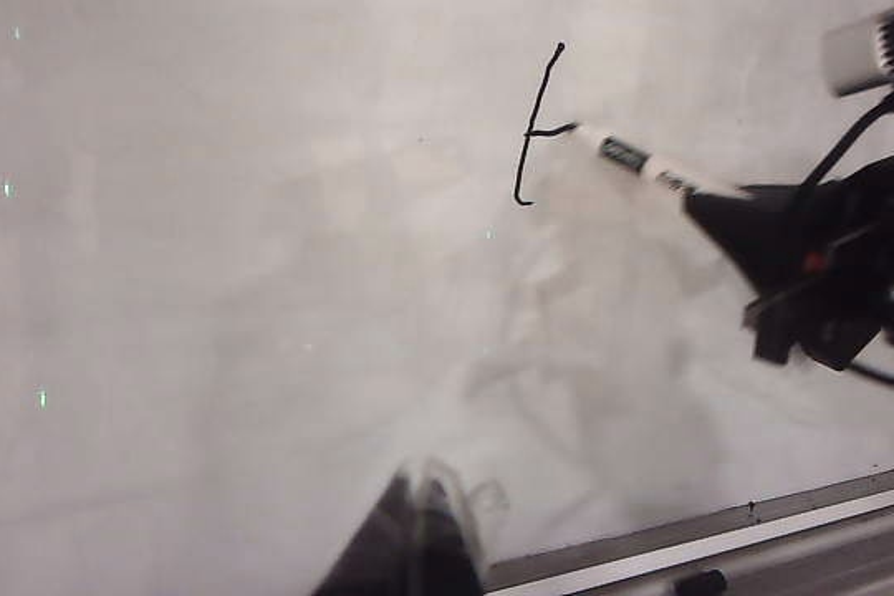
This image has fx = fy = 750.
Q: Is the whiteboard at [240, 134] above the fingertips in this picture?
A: Yes.
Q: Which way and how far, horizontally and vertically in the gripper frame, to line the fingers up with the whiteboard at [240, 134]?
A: Left by 102 millimetres and down by 58 millimetres.
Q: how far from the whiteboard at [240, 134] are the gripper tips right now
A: Approx. 270 millimetres.
